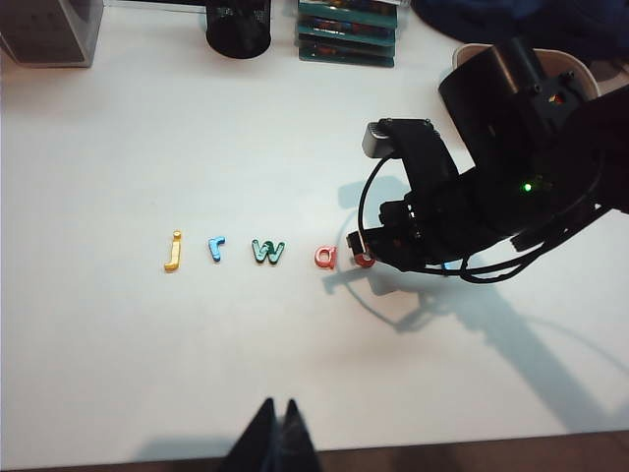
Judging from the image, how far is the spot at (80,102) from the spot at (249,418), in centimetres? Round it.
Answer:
39 cm
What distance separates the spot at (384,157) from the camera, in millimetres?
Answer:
378 mm
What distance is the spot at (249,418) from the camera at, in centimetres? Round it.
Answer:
37 cm
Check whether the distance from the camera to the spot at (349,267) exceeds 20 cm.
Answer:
yes
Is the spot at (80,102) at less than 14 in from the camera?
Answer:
no
